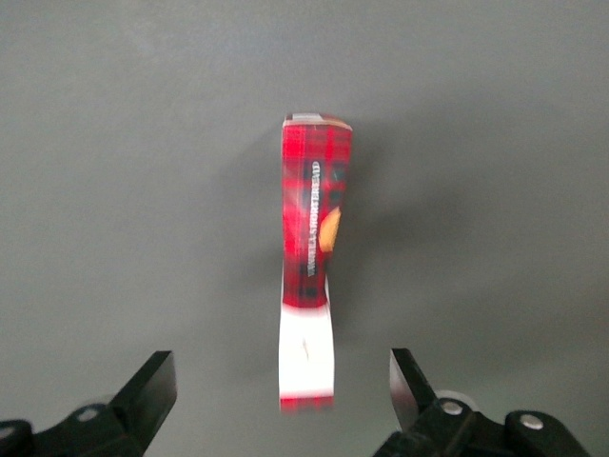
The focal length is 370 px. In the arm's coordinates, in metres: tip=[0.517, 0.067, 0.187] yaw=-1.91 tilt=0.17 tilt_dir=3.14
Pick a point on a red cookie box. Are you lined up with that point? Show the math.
Red cookie box: pixel (311, 257)
Going straight down, the gripper lands at: (280, 263)
Gap right in the image ≈ 0.020 m
Gap up in the image ≈ 0.008 m
Image right, in the arm's axes = (cos(yaw), sin(yaw)) = (cos(-1.91), sin(-1.91)) = (-0.333, -0.943)
Image up, in the arm's axes = (-sin(yaw), cos(yaw)) = (0.943, -0.333)
Move = gap right × image right + gap up × image up = 0.020 × (-0.333, -0.943) + 0.008 × (0.943, -0.333) = (0.001, -0.022) m
Goal = tip + move = (0.517, 0.067) + (0.001, -0.022) = (0.518, 0.045) m
Length of the move = √(0.001² + (-0.022)²) = 0.022 m
Lined up (within 0.02 m)? 0.022 ≥ 0.02, so no
